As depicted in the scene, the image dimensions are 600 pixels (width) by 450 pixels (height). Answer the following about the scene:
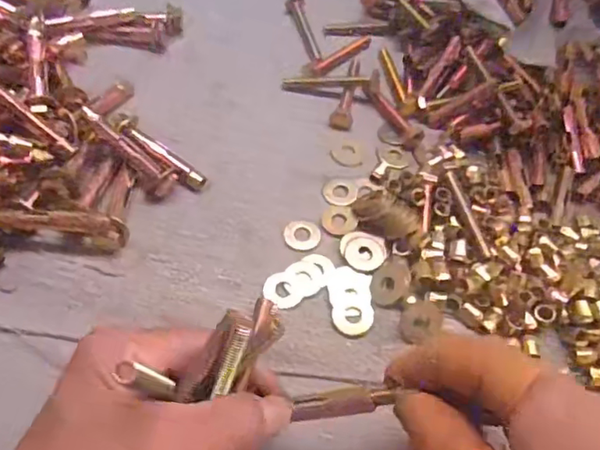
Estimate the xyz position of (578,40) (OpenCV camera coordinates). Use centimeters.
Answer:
(19.0, -12.6, 39.5)

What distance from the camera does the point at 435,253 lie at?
0.298 metres

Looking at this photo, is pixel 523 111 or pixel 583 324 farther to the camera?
pixel 523 111

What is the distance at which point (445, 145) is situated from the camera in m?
0.352

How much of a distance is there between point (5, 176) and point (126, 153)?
6.0 cm

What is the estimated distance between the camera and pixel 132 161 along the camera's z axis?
31.2 cm

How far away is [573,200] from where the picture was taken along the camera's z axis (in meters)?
0.335

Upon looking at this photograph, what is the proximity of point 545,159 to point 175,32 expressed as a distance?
25.4 centimetres

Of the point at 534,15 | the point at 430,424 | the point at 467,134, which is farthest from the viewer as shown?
the point at 534,15

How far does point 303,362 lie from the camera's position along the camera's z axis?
0.276 m

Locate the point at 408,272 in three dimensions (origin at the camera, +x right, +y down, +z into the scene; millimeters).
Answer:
(55, 24, 292)

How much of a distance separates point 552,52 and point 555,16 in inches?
1.16

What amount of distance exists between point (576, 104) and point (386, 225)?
0.156m

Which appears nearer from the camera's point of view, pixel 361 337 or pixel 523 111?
pixel 361 337

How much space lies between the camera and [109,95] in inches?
13.56

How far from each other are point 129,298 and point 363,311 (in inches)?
4.55

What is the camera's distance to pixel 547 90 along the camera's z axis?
14.65 inches

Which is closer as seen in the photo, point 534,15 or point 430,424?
point 430,424

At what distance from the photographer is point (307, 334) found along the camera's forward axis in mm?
283

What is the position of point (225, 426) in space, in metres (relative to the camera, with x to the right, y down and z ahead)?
(-0.026, 0.070, 0.201)

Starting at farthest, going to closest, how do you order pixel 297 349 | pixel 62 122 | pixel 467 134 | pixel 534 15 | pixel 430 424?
pixel 534 15
pixel 467 134
pixel 62 122
pixel 297 349
pixel 430 424

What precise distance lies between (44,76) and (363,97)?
0.194 metres

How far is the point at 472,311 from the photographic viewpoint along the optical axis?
0.938 ft
